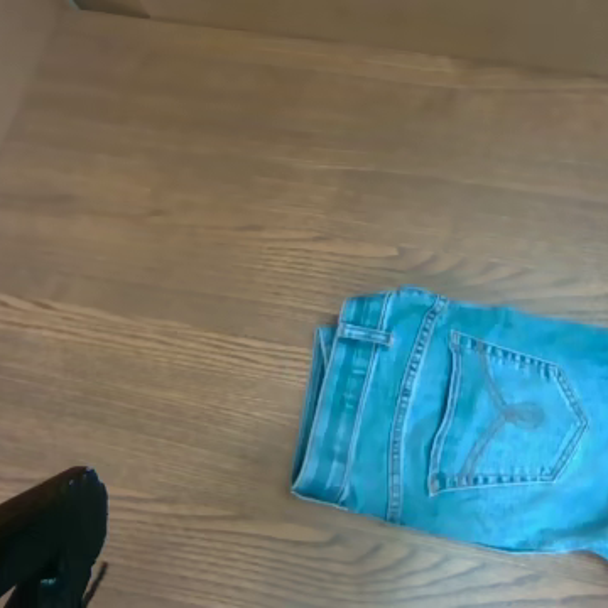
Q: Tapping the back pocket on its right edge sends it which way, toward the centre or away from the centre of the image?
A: Toward the centre.
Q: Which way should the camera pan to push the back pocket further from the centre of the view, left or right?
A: Left.
